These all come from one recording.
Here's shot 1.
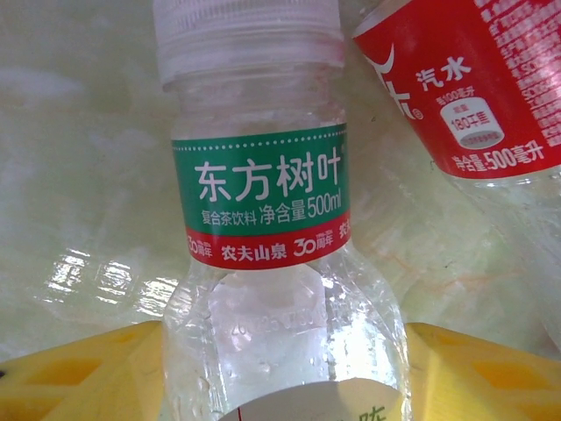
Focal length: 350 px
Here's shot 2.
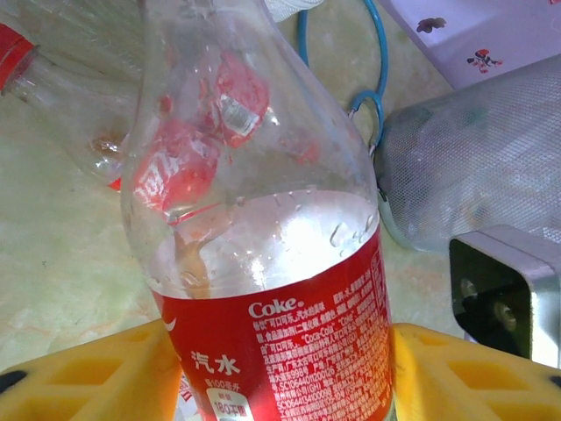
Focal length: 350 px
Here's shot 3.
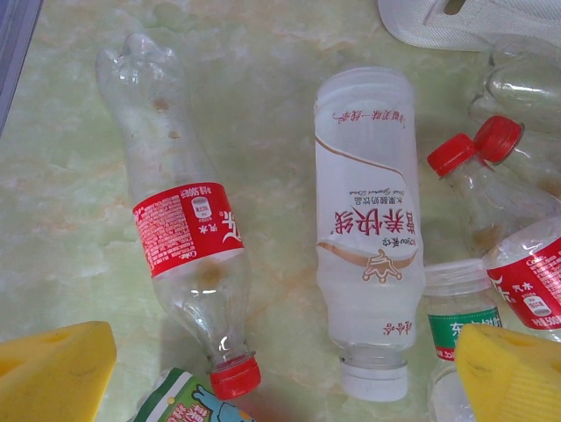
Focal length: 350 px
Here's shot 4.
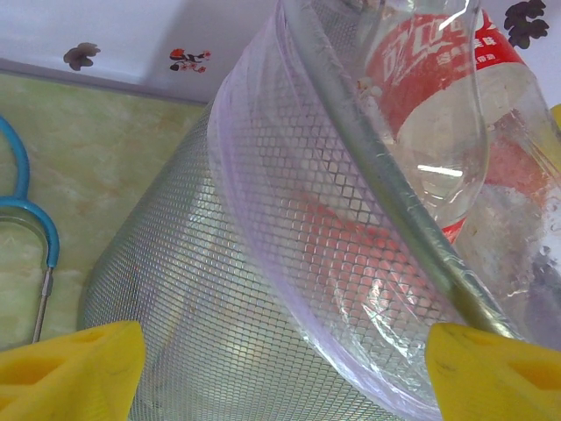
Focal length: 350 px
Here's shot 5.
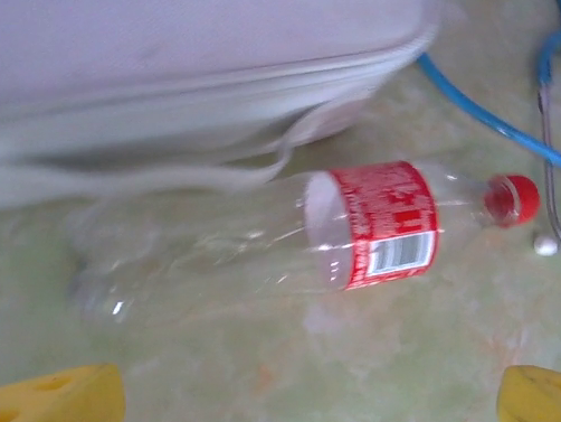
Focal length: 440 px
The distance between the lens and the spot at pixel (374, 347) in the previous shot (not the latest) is 0.11 m.
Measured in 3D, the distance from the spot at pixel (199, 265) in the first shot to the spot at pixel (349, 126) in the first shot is 0.07 m.
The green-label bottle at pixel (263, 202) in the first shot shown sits 0.07 m from the camera.
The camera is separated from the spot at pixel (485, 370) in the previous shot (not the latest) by 0.06 m.
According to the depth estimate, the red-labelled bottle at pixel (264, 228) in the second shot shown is 0.07 m from the camera.
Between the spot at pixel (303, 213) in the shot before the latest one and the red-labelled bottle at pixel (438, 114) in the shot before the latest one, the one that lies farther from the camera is the red-labelled bottle at pixel (438, 114) in the shot before the latest one.
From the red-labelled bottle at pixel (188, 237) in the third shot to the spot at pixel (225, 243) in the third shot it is 0.02 m.
